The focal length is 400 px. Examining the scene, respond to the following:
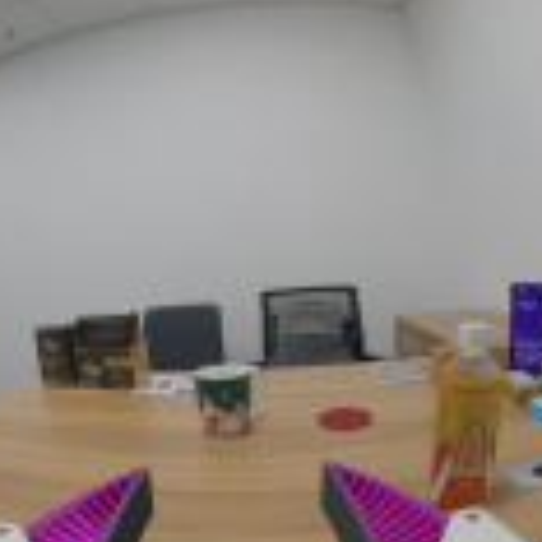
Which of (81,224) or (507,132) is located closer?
(507,132)

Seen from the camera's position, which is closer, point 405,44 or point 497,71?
point 497,71

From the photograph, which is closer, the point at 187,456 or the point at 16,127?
the point at 187,456

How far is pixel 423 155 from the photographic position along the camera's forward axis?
202.9 centimetres

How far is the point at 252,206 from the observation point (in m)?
2.014

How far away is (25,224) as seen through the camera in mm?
1989

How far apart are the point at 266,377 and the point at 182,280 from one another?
1.204 metres

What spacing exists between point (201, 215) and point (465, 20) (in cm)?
162.7

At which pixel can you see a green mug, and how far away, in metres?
(224, 400), 0.560 metres

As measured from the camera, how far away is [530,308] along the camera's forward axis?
0.691 m

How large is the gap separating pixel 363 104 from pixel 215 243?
1.095 metres

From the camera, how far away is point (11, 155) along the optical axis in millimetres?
1981

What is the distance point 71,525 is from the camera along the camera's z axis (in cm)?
8.8

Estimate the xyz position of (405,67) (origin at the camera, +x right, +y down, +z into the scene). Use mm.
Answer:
(786, -1186, 2025)

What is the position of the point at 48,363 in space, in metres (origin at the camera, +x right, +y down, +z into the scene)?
(-0.520, 0.209, 0.829)

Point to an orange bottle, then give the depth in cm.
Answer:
(470, 414), 31.6 cm

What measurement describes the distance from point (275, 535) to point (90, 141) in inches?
85.52

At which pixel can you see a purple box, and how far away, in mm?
(539,326), 673 mm

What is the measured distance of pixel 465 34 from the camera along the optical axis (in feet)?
4.656

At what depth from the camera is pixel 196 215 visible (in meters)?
2.009
